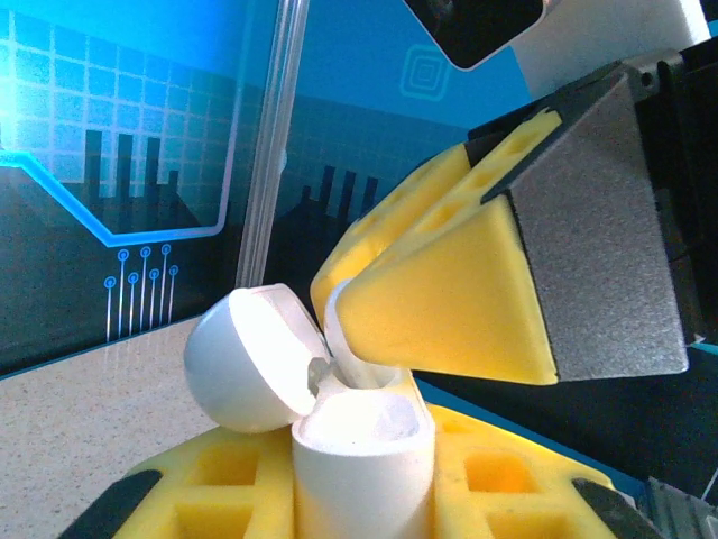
Compared with the spot at (364, 408), is the spot at (184, 26) farther from the camera? (Y/N)
=> Y
the spot at (118, 174) vs the spot at (617, 335), which is further away
=> the spot at (118, 174)
Estimate depth: the spot at (221, 66).
=> roughly 671mm
